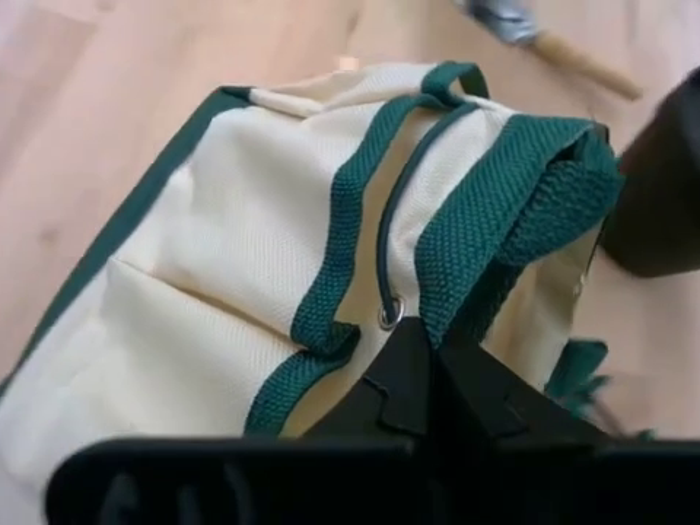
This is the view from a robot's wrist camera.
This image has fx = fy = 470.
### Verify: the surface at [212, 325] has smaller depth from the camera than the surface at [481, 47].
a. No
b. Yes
b

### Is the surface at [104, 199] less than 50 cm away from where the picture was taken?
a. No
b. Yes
b

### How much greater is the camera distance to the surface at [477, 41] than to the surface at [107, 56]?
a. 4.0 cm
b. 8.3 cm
b

